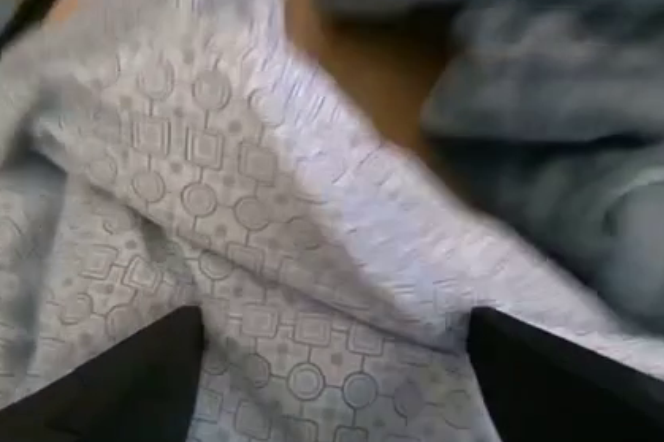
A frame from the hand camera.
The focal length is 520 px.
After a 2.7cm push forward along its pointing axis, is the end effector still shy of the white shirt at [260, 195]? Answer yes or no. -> No.
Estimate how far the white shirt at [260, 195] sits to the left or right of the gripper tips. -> 0.02m left.
